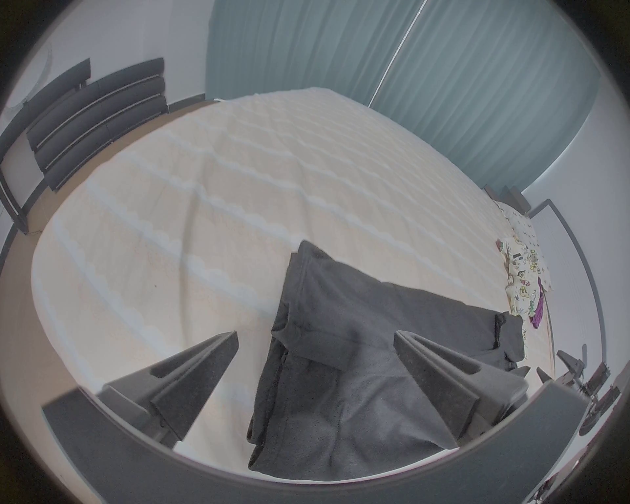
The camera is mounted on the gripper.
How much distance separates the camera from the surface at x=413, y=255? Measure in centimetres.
Approx. 23.7 cm.
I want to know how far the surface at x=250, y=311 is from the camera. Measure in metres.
Approx. 0.135 m.
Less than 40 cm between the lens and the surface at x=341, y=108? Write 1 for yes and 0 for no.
0
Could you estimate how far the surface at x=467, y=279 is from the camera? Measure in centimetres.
Approx. 26.4 cm.
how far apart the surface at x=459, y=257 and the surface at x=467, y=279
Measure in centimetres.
Approx. 4.9 cm.
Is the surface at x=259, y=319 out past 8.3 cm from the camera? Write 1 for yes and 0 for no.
1
